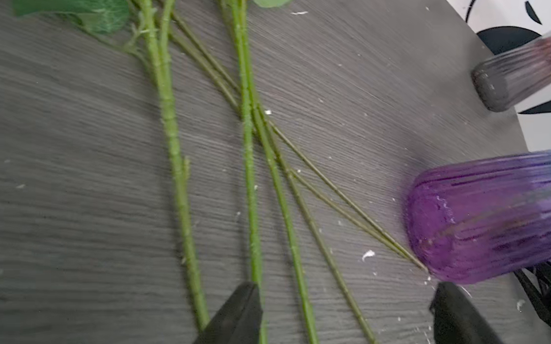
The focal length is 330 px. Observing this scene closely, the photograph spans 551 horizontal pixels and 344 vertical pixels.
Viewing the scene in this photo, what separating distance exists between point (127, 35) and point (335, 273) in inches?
7.74

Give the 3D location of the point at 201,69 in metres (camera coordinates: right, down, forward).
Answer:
(-0.047, -0.065, 0.223)

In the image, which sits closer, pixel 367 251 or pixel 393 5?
pixel 367 251

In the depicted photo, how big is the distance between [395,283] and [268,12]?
244mm

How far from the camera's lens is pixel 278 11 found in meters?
0.282

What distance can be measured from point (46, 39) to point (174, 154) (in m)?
0.079

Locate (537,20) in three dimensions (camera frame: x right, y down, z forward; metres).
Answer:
(0.656, -0.352, 0.665)

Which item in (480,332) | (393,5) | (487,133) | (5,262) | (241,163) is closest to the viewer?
(480,332)

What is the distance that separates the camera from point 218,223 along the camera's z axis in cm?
20.5

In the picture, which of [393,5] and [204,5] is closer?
[204,5]

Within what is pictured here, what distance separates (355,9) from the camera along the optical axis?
0.367m

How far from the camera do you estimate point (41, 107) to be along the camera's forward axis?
172 millimetres

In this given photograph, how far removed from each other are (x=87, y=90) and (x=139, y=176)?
4.8cm

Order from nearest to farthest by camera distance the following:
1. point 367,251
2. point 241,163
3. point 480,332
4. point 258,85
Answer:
point 480,332
point 241,163
point 258,85
point 367,251

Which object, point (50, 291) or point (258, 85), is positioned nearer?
point (50, 291)

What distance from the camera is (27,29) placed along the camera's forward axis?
0.176 metres

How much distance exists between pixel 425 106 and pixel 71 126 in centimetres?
38.1

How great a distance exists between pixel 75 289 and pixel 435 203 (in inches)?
10.26

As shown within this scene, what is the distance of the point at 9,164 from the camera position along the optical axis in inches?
6.36

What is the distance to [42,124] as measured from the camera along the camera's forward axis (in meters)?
0.170

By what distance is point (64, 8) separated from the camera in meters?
0.176

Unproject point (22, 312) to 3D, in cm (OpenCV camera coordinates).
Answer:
(-9.1, 4.7, 15.4)

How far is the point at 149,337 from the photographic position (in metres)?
0.174
